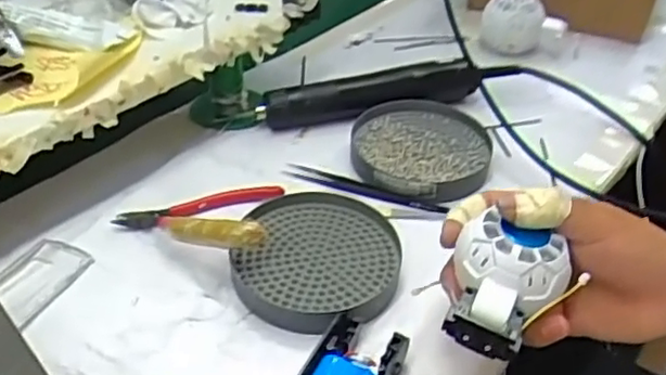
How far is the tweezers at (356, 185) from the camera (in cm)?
55.5
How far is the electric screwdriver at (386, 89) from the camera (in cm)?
64.8
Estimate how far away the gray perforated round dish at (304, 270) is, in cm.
48.4
